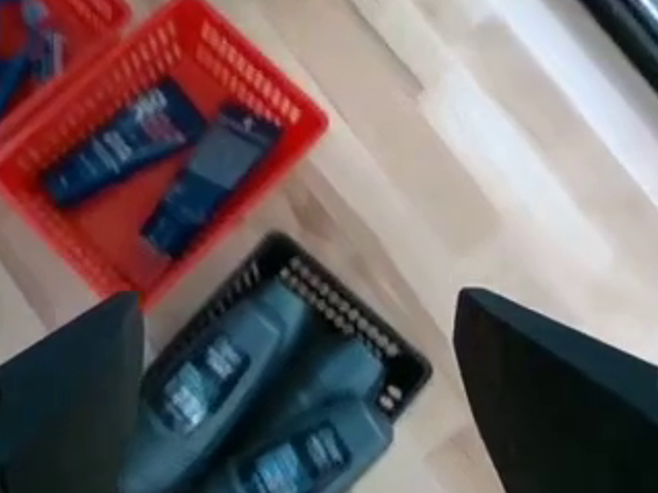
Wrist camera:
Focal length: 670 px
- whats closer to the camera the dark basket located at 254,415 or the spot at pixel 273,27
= dark basket located at 254,415
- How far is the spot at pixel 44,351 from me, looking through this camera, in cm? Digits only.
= 8.0
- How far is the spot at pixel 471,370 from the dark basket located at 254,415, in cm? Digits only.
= 25.4
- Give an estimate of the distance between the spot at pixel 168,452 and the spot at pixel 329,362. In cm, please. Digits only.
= 9.5
